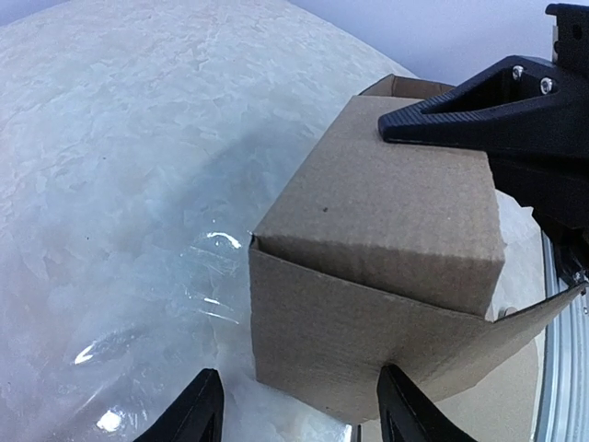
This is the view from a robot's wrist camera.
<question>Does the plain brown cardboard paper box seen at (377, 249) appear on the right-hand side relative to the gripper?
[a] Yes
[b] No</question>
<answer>[a]</answer>
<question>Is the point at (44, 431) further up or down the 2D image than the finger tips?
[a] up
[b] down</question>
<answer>[b]</answer>
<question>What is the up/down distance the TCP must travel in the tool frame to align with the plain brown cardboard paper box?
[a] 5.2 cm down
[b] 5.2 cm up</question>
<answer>[b]</answer>
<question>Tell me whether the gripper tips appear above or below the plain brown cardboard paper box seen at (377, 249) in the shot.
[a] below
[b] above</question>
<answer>[a]</answer>
